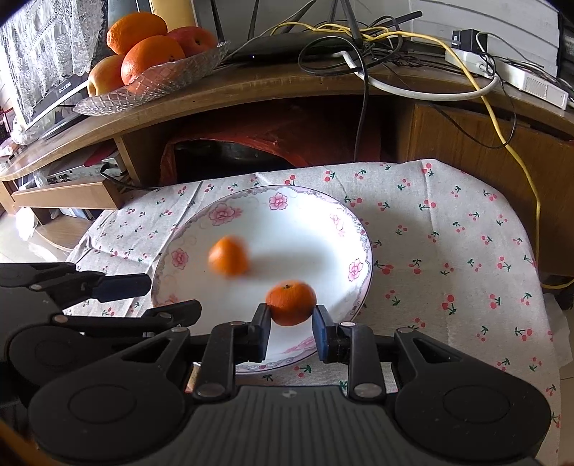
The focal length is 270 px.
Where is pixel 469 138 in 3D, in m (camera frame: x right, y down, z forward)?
(0.202, -0.124, 0.232)

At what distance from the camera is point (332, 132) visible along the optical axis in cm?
37.6

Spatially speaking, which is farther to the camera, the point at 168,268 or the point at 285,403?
the point at 168,268

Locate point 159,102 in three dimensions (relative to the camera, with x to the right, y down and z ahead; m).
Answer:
(-0.157, -0.178, 0.260)

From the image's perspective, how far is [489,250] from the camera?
20.5cm

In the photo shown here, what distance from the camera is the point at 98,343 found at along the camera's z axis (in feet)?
0.284

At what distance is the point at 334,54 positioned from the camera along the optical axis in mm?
285

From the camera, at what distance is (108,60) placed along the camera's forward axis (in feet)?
0.770

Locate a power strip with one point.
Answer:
(502, 72)

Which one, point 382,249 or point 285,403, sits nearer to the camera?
point 285,403

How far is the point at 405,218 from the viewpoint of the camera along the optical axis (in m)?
0.251

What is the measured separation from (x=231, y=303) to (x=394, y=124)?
378 mm

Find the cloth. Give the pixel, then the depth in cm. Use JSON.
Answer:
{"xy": [448, 251], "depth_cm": 21.8}

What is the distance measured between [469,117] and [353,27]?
0.236 metres

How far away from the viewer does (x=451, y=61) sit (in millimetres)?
321

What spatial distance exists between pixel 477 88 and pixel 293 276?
0.276 meters

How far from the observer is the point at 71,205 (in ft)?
1.324

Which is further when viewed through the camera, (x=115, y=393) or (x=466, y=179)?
(x=466, y=179)

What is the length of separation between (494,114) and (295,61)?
0.260 meters
